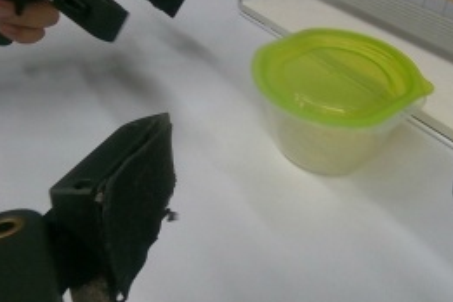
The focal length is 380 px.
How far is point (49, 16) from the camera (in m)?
0.274
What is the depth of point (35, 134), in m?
0.279
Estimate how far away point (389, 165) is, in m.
0.262
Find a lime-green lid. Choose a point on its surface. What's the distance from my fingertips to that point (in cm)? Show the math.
Where the fingertips would meet: pixel (306, 141), depth: about 11.2 cm
Lime-green lid: pixel (332, 73), depth: about 24.9 cm
Forward = object depth - fingertip depth = 24.9 - 11.2 = 13.7 cm
Right of the fingertips: about 2.8 cm
Down from the fingertips: about -3.7 cm
Total distance = sqrt(forward^2 + right^2 + down^2) = sqrt(13.7^2 + 2.8^2 + (-3.7)^2) = 14.5 cm
